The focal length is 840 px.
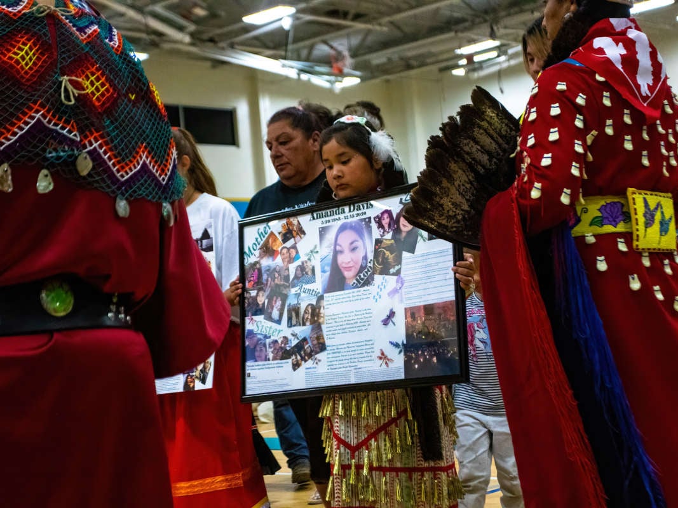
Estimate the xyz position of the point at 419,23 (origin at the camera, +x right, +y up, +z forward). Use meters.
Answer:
(1.24, 3.59, 13.01)

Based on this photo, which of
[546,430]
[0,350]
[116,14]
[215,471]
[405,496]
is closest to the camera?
[0,350]

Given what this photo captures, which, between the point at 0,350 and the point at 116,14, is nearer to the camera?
the point at 0,350

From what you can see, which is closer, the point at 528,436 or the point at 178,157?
the point at 528,436

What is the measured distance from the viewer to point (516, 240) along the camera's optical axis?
6.70 ft

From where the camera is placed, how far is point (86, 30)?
1.56 m

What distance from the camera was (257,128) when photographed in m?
13.5

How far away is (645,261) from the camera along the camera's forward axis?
82.1 inches

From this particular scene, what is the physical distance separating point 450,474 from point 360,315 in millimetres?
572

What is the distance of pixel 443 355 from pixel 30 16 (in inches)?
59.5

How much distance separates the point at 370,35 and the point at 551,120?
11.7m

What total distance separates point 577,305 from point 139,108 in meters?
1.12

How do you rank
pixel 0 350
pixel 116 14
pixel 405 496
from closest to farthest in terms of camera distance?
pixel 0 350
pixel 405 496
pixel 116 14

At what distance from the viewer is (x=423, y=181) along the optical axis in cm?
218

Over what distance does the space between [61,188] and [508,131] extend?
125 cm

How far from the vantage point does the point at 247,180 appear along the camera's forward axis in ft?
43.8

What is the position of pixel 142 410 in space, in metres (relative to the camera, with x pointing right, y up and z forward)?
(-0.36, -0.28, 1.51)

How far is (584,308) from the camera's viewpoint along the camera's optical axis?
6.65 ft

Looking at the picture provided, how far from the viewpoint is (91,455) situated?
1.44 meters

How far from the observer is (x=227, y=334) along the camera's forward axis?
11.3 feet

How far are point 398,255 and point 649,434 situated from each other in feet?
3.12

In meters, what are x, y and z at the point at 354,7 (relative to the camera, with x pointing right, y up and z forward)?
(0.23, 3.53, 11.98)

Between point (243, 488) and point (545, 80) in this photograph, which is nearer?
point (545, 80)
